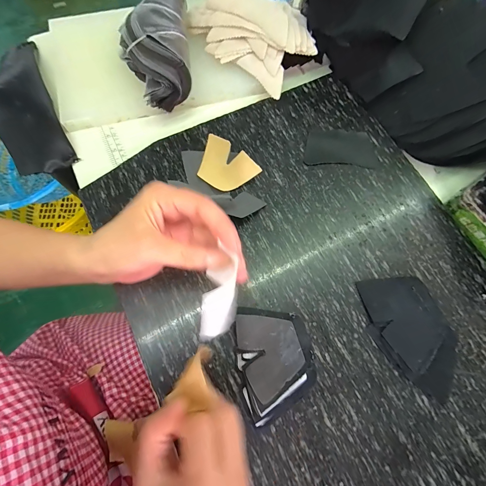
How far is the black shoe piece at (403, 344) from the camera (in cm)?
27.8
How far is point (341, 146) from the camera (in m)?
0.35
